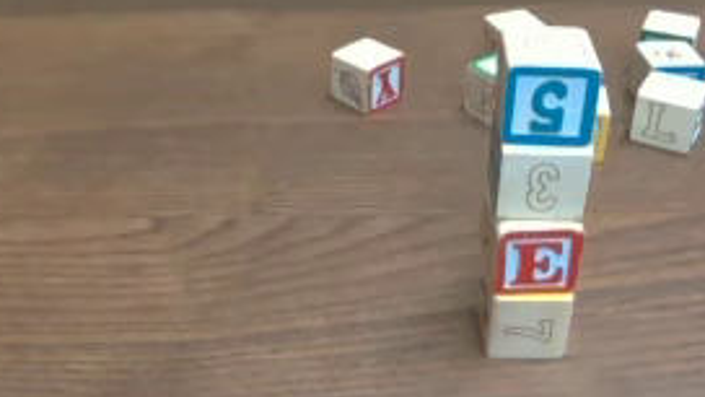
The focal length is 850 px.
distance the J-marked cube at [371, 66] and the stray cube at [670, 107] 156 millimetres
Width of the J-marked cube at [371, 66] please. 40 millimetres
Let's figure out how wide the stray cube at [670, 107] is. 32 millimetres
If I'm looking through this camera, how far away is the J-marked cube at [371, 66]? 469 millimetres
